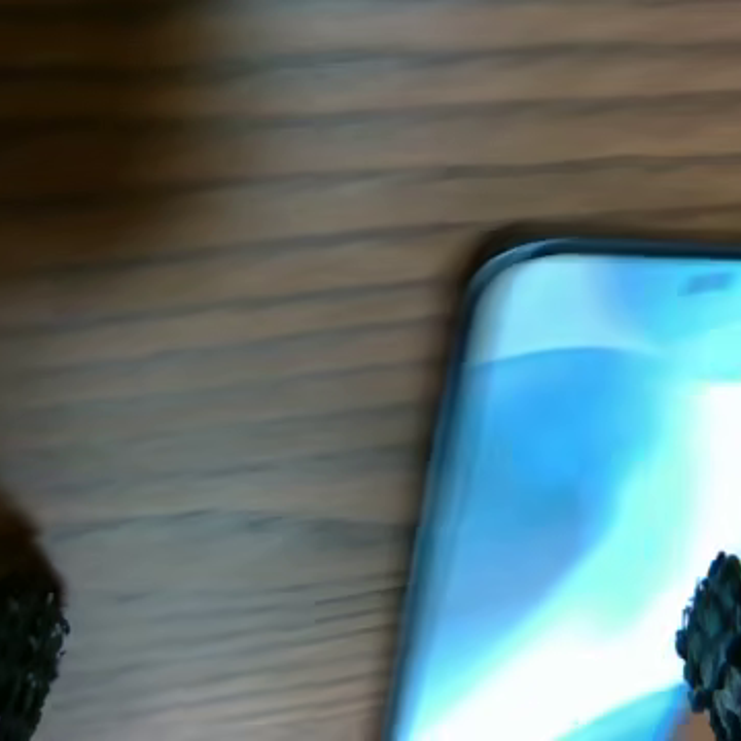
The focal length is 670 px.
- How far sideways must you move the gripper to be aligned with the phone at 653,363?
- Right by 1.7 inches.
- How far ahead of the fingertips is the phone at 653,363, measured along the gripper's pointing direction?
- 1.0 inches.
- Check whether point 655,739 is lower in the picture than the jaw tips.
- Yes.
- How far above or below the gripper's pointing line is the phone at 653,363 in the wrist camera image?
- Up by 1.1 inches.
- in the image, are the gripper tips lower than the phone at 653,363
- Yes.
